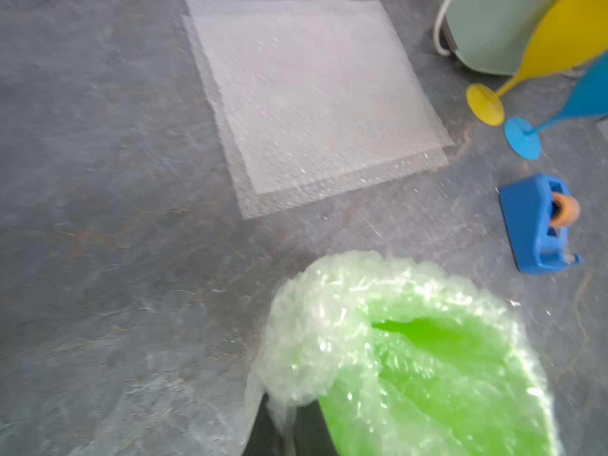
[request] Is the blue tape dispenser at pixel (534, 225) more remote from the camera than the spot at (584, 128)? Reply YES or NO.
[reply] NO
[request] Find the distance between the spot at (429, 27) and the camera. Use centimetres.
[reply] 45.4 cm
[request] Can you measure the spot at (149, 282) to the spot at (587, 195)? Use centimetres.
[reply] 66.1 cm
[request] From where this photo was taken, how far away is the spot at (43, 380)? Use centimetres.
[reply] 17.9 cm
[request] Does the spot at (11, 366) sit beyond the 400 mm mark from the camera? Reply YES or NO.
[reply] NO
